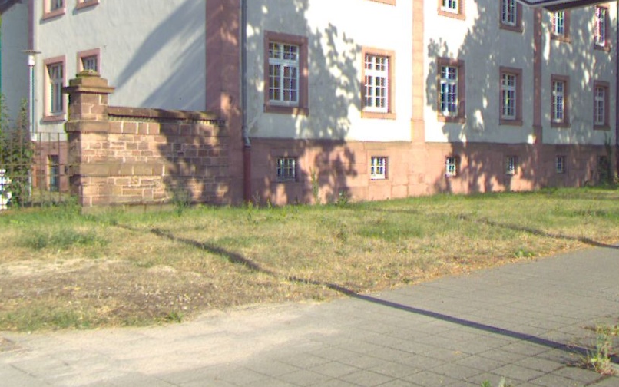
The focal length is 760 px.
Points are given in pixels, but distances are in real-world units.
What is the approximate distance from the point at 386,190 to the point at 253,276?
45.8 feet

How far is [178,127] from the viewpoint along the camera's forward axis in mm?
17018

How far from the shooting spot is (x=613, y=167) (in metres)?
33.5

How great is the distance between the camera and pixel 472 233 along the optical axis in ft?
41.3

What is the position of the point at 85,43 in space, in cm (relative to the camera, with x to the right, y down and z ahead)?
(-683, -439, 2274)

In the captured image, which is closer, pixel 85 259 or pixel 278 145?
pixel 85 259

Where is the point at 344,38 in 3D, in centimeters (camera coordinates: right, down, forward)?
(96, -417, 2120)

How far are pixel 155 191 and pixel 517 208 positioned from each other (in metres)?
8.22

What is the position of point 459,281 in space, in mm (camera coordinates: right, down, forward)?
(1718, 970, 8933)

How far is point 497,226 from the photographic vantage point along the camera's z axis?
13.6m

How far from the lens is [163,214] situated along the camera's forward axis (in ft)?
50.8

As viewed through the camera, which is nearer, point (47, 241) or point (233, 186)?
point (47, 241)

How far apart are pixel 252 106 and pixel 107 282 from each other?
10.9 m

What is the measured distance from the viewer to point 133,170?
1623 cm

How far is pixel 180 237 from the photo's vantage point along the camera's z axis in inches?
454

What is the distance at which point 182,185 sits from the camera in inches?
675

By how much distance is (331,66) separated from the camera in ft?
68.5

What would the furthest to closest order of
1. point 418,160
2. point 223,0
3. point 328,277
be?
point 418,160
point 223,0
point 328,277

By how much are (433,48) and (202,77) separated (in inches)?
343

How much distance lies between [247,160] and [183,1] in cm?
432

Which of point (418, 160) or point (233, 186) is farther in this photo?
point (418, 160)

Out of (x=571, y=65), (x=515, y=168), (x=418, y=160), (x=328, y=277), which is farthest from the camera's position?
(x=571, y=65)

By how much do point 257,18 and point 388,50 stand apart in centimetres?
516
